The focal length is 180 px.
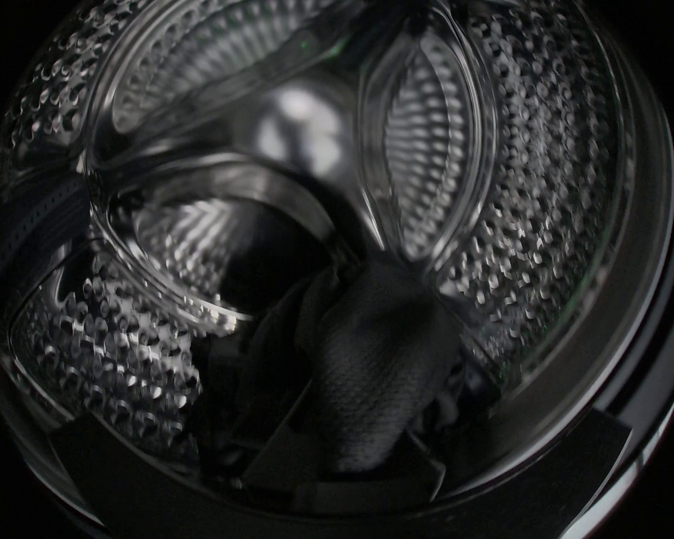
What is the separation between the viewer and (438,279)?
0.248 meters

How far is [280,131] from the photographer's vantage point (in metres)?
0.119

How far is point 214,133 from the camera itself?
106 millimetres

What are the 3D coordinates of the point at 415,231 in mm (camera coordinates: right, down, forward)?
(102, -48, 223)

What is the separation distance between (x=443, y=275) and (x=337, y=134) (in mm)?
226

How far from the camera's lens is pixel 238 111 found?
101 millimetres

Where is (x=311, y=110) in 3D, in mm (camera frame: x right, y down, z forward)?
(-19, -122, 112)

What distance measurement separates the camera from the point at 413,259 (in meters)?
0.243

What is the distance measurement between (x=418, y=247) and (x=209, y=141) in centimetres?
26.0

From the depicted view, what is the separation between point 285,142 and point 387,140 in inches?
3.55

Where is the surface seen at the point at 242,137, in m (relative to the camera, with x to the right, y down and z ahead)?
(-0.074, -0.103, 0.114)

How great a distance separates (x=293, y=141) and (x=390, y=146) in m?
0.087

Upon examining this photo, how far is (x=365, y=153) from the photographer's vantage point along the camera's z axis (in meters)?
0.139

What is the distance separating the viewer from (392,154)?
14.9cm

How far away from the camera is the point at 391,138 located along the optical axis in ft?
0.462

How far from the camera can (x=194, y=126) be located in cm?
9.7

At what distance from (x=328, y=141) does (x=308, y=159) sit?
0.073 ft
